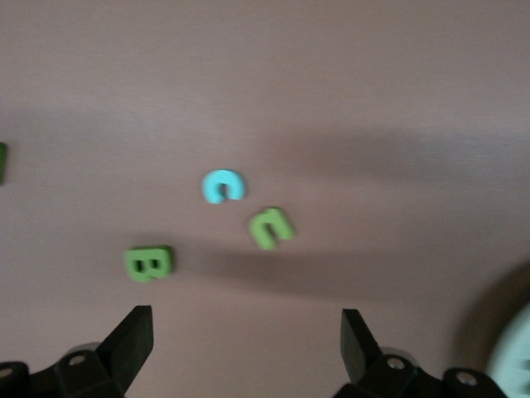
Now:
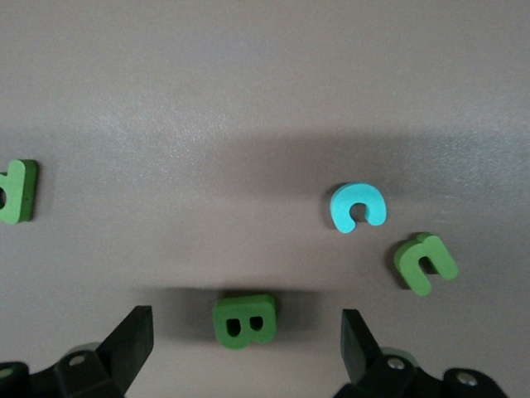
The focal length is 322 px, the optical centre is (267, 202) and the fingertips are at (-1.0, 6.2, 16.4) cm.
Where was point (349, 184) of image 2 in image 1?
[216, 170]
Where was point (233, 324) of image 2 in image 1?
[138, 263]
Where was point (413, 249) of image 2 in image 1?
[261, 217]
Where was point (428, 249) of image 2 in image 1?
[271, 218]
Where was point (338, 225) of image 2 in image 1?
[209, 198]
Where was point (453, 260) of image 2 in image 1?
[287, 226]
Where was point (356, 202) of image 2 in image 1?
[221, 183]
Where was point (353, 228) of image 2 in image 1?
[219, 201]
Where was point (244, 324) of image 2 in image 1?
[146, 264]
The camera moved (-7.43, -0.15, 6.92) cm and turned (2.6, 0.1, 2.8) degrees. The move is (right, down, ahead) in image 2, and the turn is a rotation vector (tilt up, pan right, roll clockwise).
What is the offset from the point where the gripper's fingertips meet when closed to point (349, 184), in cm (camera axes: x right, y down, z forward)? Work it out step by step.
In image 1: (216, 170)
Lens distortion: small
Corrected for the turn = (216, 170) rotated by (-2.6, -0.1, -2.8) degrees = (214, 187)
Disparity in x = 214 − 349 = -135 px
Pixels from centre = 214 − 267 = -53 px
Depth = (focal length × move right − pixels from centre × move ahead) / disparity = (322 × (-7.43) − (-53) × 6.92) / (-135) = (-2392.46 − (-366.76)) / (-135) = -2025.7 / (-135) = 15.0 cm
Right of the camera = (x − centre x) × depth / focal length = (349 − 267) × 15.0 / 322 = 3.8 cm
Down from the camera = (y − centre y) × depth / focal length = (184 − 202) × 15.0 / 322 = -0.8 cm
Offset = (right, down, depth) − fingertips = (3.8, -0.8, 15.0) − (-1.0, 6.2, 16.4) = (4.8, -7.0, -1.4) cm
If I closed now, would that point be between the fingertips? no
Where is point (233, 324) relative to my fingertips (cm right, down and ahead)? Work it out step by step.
In image 1: (138, 263)
Lens distortion: small
Corrected for the turn = (138, 263) rotated by (-2.6, -0.1, -2.8) degrees = (140, 285)
Disparity in x = 140 − 233 = -93 px
Pixels from centre = 140 − 267 = -127 px
Depth = (focal length × move right − pixels from centre × move ahead) / disparity = (322 × (-7.43) − (-127) × 6.92) / (-93) = (-2392.46 − (-878.84)) / (-93) = -1513.62 / (-93) = 16.3 cm
Right of the camera = (x − centre x) × depth / focal length = (233 − 267) × 16.3 / 322 = -1.7 cm
Down from the camera = (y − centre y) × depth / focal length = (324 − 202) × 16.3 / 322 = 6.2 cm
Offset = (right, down, depth) − fingertips = (-1.7, 6.2, 16.3) − (-1.0, 6.2, 16.4) = (-0.7, 0.0, -0.1) cm
If I closed now, would that point be between the fingertips? yes
